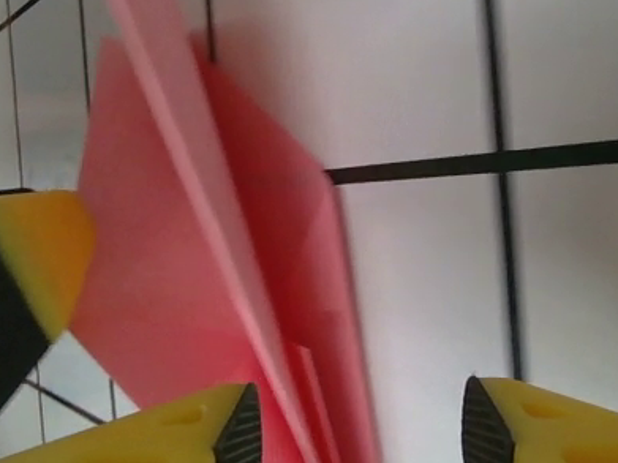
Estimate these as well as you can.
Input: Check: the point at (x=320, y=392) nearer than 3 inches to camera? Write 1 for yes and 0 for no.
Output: 0
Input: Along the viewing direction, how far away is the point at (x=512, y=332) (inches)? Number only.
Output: 4.8
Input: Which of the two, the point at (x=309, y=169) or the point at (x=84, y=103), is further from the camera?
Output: point at (x=84, y=103)
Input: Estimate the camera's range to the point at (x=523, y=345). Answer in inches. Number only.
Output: 4.7
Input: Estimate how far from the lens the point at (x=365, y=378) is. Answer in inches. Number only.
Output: 6.1
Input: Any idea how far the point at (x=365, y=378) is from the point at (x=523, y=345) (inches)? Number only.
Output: 1.9
